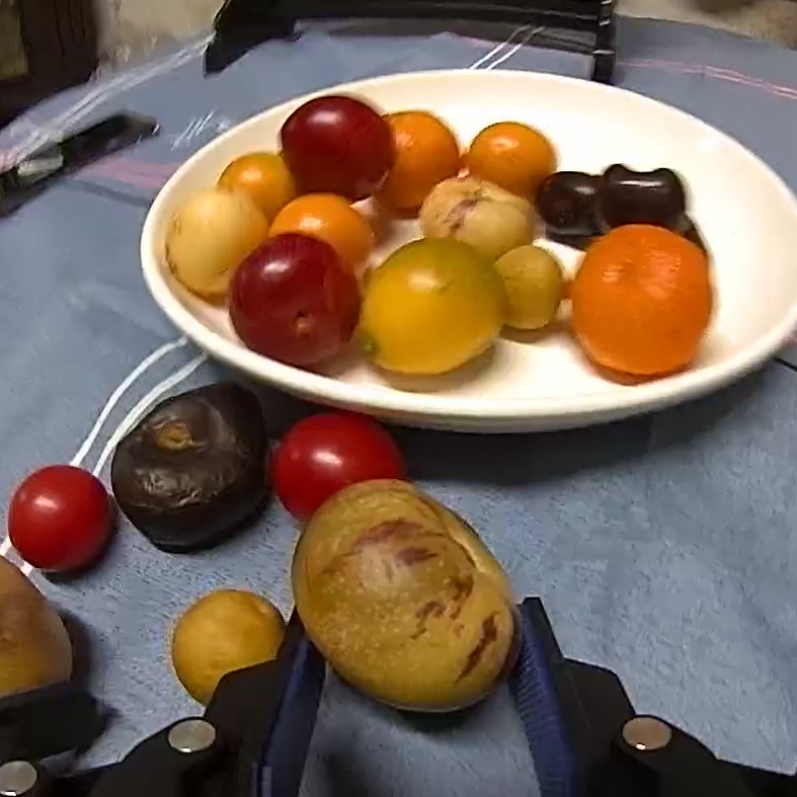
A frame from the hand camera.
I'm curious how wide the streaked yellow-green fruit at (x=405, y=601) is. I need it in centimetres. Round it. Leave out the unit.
4

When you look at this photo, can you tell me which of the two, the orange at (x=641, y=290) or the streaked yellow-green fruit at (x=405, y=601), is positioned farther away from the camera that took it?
orange

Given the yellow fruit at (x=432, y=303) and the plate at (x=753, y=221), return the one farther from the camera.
plate

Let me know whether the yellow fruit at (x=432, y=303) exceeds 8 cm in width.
No.

